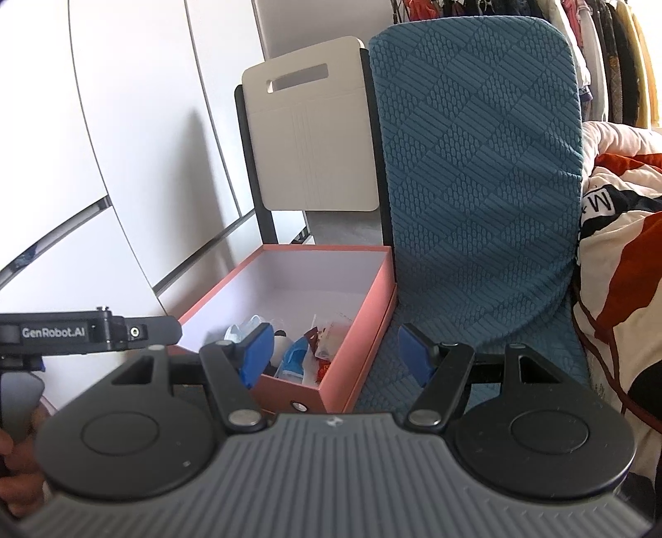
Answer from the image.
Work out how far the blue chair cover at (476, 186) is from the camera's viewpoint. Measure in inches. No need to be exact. 18 in.
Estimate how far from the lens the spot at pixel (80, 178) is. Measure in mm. 431 mm.
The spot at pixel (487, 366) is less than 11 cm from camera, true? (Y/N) Y.
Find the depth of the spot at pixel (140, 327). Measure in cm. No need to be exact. 15 cm.
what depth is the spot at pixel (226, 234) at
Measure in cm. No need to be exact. 84 cm.
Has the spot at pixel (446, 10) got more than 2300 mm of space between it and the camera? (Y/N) N.
